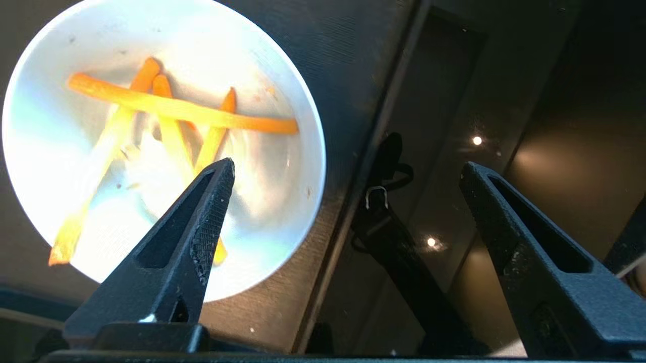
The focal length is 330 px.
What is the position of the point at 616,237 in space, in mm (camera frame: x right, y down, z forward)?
(169, 31, 187)

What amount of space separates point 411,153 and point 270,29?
94 millimetres

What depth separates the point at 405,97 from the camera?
0.549 feet

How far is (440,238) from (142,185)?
15.9 cm

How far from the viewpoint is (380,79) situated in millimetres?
160

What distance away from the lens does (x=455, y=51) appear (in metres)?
0.165

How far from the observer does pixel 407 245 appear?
0.609 ft

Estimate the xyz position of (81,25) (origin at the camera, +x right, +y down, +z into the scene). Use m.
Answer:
(-0.087, -0.057, 0.116)

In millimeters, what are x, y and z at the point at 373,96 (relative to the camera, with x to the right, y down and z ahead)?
(24, -43, 162)

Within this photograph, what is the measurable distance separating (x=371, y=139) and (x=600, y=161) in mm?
130

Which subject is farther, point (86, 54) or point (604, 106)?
point (604, 106)

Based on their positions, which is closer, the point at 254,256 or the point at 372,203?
the point at 254,256

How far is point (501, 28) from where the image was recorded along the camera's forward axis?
16.4 centimetres

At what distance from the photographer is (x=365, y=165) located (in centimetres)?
16.8

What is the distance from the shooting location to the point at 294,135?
14.7 cm

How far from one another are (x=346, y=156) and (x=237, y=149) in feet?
0.181

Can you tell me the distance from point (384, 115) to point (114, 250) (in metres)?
0.137

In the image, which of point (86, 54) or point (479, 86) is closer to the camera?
point (86, 54)

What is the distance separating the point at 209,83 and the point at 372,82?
3.06 inches

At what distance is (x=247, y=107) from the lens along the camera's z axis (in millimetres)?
155

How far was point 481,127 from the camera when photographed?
0.175 m
